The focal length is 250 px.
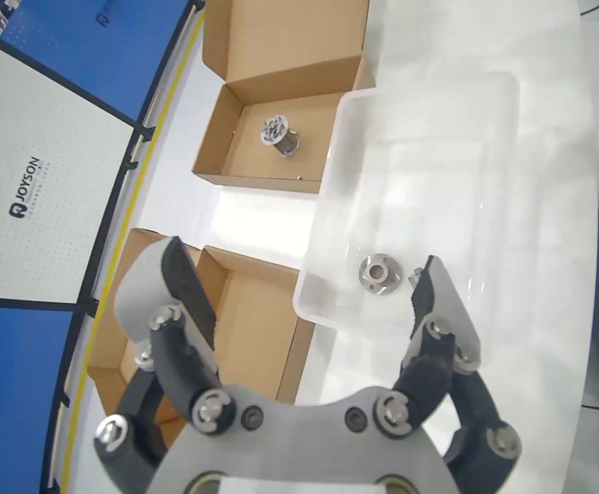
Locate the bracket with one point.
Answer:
[412, 276]

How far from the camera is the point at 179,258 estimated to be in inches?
4.03

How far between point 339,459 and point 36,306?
210.3 centimetres

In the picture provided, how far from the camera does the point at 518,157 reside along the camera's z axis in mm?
298

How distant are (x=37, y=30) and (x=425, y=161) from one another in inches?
85.14

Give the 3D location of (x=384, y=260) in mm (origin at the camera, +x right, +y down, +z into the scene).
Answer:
(111, 18, 329)

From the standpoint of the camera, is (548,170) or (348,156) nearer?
(548,170)

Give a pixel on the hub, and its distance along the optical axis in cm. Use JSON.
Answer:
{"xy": [377, 273], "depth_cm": 33.5}

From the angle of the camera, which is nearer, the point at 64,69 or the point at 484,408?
the point at 484,408

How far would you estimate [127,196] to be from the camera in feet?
5.84

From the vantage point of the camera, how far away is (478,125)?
32.3cm

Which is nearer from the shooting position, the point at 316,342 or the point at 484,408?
the point at 484,408

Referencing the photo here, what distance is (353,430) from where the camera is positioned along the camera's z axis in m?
0.06

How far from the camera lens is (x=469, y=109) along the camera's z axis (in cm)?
32.0

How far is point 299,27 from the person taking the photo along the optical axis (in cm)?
40.5

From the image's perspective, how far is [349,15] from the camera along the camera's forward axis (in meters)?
0.36

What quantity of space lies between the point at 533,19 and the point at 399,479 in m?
0.56

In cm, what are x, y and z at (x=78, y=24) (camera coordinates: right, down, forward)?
(-136.1, -137.6, 132.2)

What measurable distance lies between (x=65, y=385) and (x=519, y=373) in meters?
2.41
